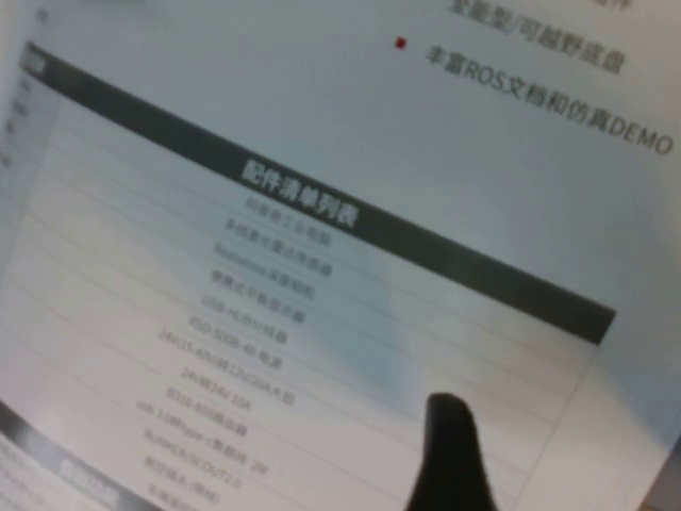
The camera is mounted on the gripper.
1. What's the camera depth reading for the spot at pixel (476, 355)?
(A) 11.3 inches
(B) 2.7 inches
(C) 1.3 inches
(D) 5.6 inches
(D)
2. Next, the distance between the spot at pixel (500, 302) and the spot at pixel (328, 114).
(A) 2.2 inches
(B) 4.2 inches
(C) 14.8 inches
(D) 7.9 inches
(A)
3. how far apart the spot at pixel (370, 113) and the spot at pixel (476, 355)
(A) 2.3 inches
(B) 1.3 inches
(A)
4. How far is the spot at pixel (436, 348) away from the spot at pixel (81, 392)?
(A) 3.7 inches
(B) 2.4 inches
(A)
5. What is the distance between the camera and the spot at pixel (372, 35)?
(A) 5.6 inches
(B) 2.5 inches
(C) 8.5 inches
(D) 3.7 inches
(A)
6. What's the depth of the spot at pixel (370, 113) in this frame?
(A) 3.2 inches
(B) 5.7 inches
(B)
7. Under 9 inches from the camera, the spot at pixel (81, 392)?
(A) No
(B) Yes
(B)
8. From this vantage point, how far off is the spot at pixel (328, 114)?
(A) 3.1 inches
(B) 0.9 inches
(C) 1.6 inches
(D) 5.8 inches
(D)
